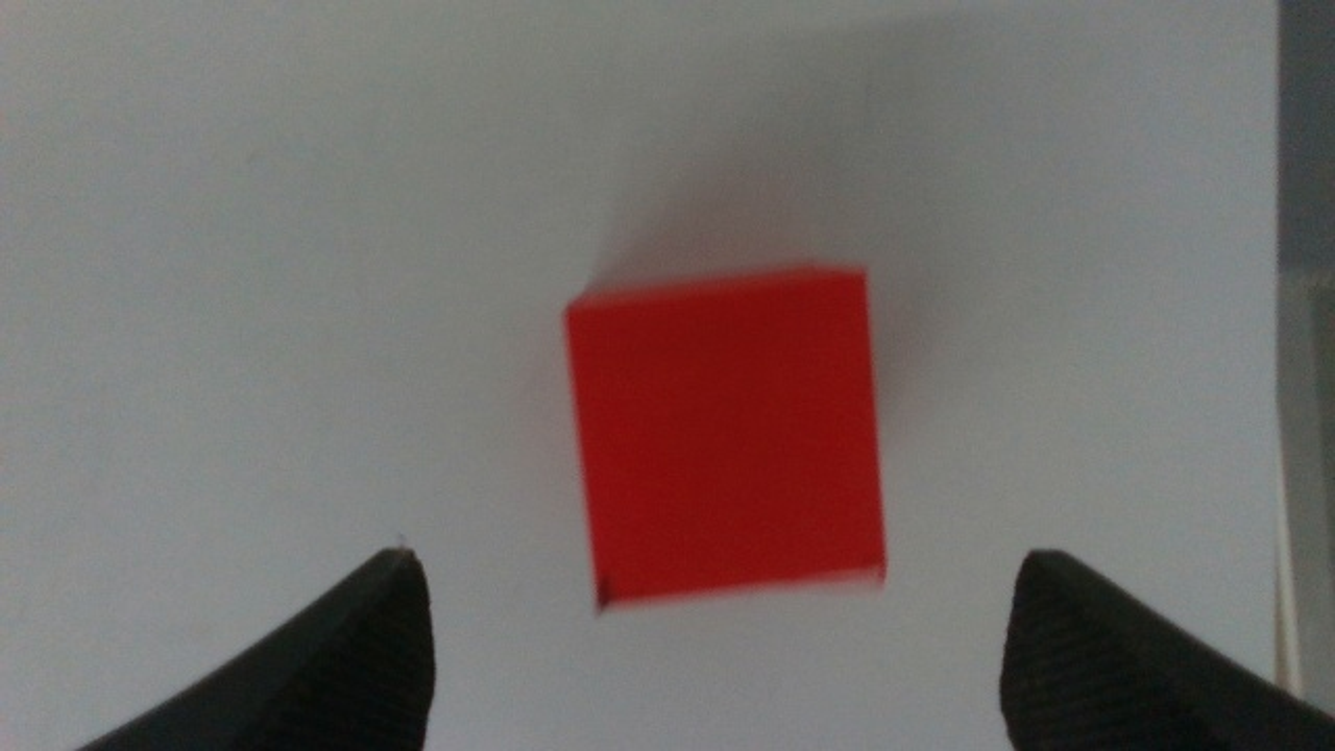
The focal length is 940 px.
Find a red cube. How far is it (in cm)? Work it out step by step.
Position in the image: (724, 434)
Edge pixels: (579, 451), (878, 420)
Size in pixels = sqrt((878 - 579)^2 + (451 - 420)^2) = 301 px
True size: about 5.0 cm
Depth = focal length * true size / size in pixels = 940 * 5.0 / 301 = 15.6 cm
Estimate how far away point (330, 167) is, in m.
0.196
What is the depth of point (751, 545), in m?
0.158
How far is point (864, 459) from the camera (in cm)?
15.7
